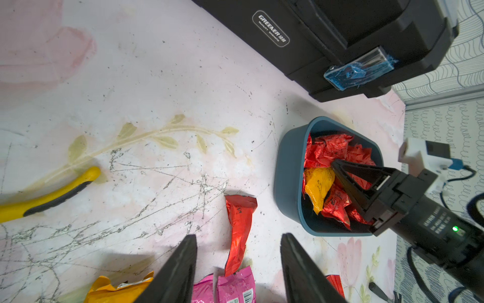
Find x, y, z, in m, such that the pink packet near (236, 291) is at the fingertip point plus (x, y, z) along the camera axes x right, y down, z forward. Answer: (-0.003, 0.125, 0.126)
